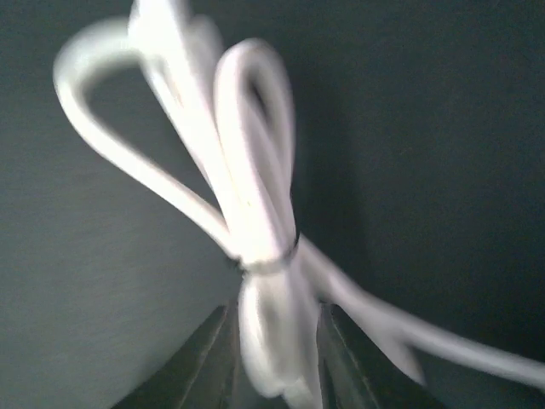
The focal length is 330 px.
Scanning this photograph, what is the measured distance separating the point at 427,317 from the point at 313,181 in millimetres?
80

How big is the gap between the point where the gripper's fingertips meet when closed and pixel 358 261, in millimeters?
66

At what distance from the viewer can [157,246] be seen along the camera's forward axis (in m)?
0.151

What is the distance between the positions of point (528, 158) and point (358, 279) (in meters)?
0.093

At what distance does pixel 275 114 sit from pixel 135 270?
0.094m

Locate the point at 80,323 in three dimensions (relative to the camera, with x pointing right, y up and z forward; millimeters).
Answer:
(-87, -54, 152)

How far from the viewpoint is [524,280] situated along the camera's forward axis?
149 millimetres

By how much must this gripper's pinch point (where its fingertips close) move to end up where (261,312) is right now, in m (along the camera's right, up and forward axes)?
(-0.006, -0.004, 0.020)

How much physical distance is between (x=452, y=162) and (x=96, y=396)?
19.5 cm

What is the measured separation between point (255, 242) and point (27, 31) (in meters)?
0.142

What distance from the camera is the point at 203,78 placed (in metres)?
0.127

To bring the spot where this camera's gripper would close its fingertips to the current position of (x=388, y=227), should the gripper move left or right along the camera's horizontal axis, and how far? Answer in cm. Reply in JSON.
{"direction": "right", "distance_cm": 5.1}

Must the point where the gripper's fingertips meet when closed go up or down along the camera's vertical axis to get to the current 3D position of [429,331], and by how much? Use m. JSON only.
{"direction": "down", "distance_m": 0.024}

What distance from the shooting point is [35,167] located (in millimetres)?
150

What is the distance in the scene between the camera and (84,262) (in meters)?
0.151

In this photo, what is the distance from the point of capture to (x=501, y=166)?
147 millimetres

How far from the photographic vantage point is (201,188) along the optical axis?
5.89 inches

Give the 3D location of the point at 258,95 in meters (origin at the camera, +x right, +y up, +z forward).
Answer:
(-0.005, 0.047, 0.142)

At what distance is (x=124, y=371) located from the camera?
0.153m

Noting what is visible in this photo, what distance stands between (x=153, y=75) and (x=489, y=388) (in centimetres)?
20.8

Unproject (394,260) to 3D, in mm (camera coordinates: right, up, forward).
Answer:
(56, -25, 149)

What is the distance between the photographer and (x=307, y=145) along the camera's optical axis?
0.148 metres
